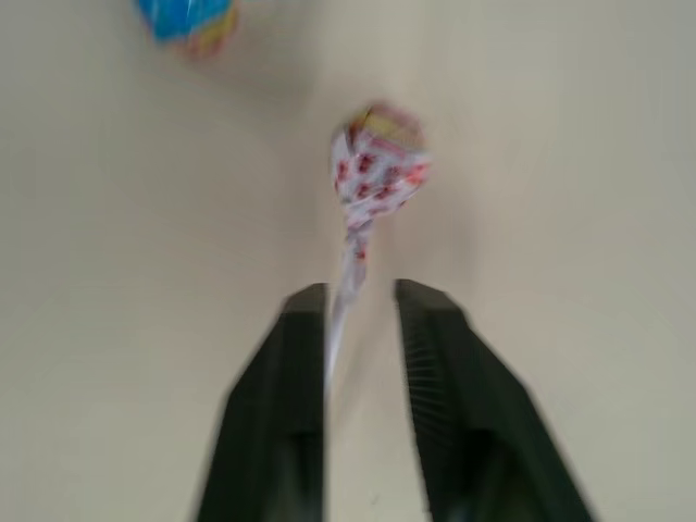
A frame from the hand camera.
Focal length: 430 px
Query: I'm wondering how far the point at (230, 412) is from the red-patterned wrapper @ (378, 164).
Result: Best guess: 56 mm.
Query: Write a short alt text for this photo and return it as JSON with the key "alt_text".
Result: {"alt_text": "A wrapped lollipop on a pale surface, with its stick between two dark gripper fingers"}
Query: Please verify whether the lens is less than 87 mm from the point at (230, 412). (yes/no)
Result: Yes
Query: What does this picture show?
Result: A gripper with two dark fingers is positioned around the stick of a wrapped lollipop on a pale surface, with part of a blue-wrapped item at the top edge.
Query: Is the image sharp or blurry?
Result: The image is rather blurry, with soft detail throughout.
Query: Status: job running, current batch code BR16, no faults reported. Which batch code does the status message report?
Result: Batch code BR16
